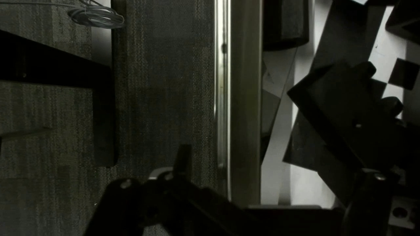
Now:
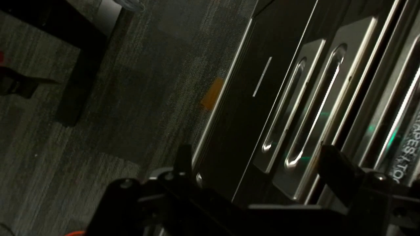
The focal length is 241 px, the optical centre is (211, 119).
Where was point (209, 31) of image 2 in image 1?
[205, 15]
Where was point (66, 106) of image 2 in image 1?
[101, 148]
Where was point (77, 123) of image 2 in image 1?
[118, 160]
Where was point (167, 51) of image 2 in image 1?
[172, 55]
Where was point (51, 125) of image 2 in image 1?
[97, 171]
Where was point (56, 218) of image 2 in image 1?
out of view
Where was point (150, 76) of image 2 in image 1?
[166, 88]
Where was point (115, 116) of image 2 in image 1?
[149, 141]
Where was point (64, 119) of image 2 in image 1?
[104, 161]
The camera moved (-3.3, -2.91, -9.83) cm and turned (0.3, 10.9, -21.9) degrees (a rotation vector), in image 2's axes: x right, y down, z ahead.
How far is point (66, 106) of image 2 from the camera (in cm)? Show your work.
Match in image 1: (101, 148)
Lens distortion: small
With the camera's turn undone = (101, 148) rotated by (-0.3, -10.9, 21.9) degrees = (37, 95)
Disparity in x = 37 − 66 = -29 px
Pixels from centre = 37 − 211 = -174 px
Depth = (focal length × move right − pixels from centre × move ahead) / disparity = (241 × (-3.3) − (-174) × (-9.83)) / (-29) = (-795.3 − 1710.42) / (-29) = -2505.72 / (-29) = 86.4 cm
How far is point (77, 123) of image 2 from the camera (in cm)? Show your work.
Match in image 1: (118, 160)
Lens distortion: small
With the camera's turn undone = (118, 160) rotated by (-0.3, -10.9, 21.9) degrees = (51, 115)
Disparity in x = 51 − 77 = -26 px
Pixels from centre = 51 − 211 = -160 px
Depth = (focal length × move right − pixels from centre × move ahead) / disparity = (241 × (-3.3) − (-160) × (-9.83)) / (-26) = (-795.3 − 1572.8) / (-26) = -2368.1 / (-26) = 91.1 cm
